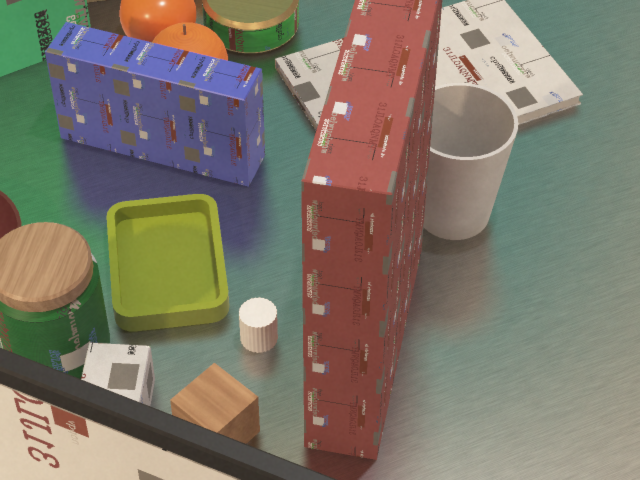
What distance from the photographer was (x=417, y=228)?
3.457 feet

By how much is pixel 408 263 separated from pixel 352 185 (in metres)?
0.215

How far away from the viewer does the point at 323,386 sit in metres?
0.960

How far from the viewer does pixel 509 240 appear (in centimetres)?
114.6

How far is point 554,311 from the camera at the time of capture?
43.29 inches

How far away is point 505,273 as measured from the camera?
1124 mm

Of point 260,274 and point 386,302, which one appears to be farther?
point 260,274

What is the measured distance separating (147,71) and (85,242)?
0.584 ft

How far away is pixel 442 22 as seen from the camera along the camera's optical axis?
1.297m

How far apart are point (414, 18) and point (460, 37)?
0.385 metres

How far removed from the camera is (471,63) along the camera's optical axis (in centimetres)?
126.2

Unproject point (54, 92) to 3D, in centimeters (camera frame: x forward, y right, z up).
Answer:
(117.7, -21.2, 11.8)

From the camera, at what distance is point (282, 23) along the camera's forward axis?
1270 millimetres

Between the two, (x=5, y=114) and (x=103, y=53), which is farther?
(x=5, y=114)

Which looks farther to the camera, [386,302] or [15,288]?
[15,288]

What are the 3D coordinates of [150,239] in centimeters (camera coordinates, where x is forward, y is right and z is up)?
(114.1, -13.1, 0.0)

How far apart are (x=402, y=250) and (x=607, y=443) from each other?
0.213 meters
